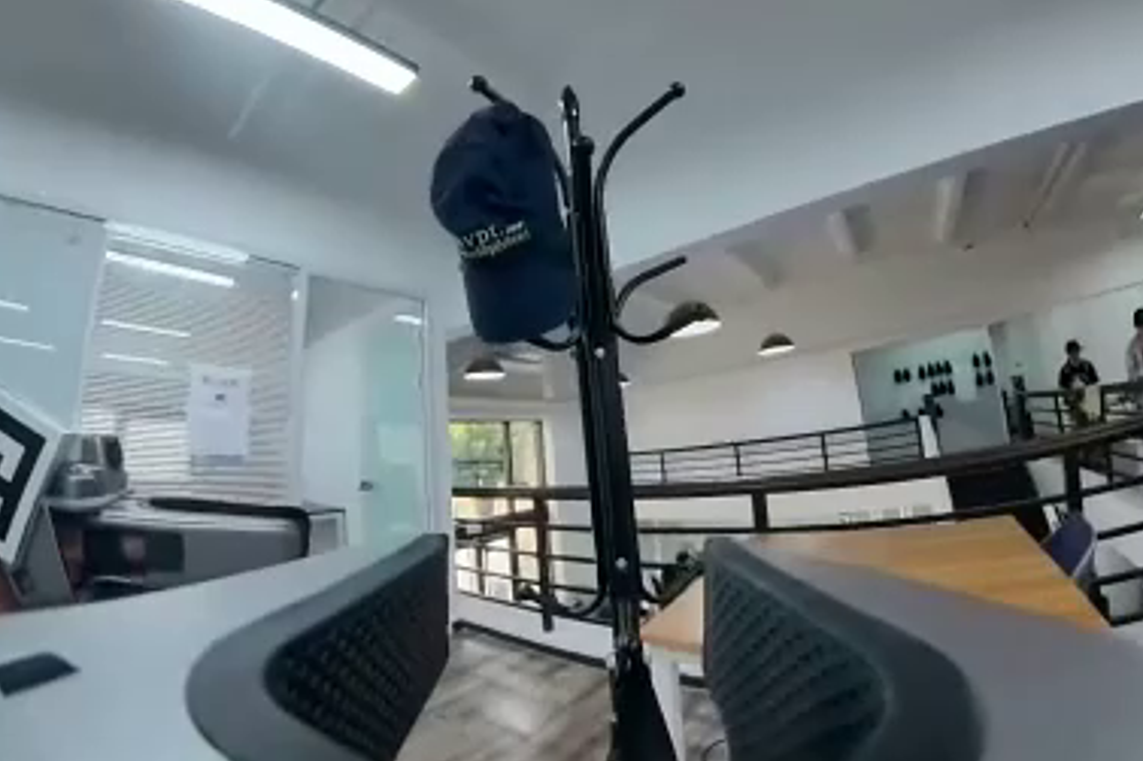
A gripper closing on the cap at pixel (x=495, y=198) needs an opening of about 0.112 m.
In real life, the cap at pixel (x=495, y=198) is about 0.245 m long.
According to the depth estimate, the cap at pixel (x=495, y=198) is 0.447 m from the camera.
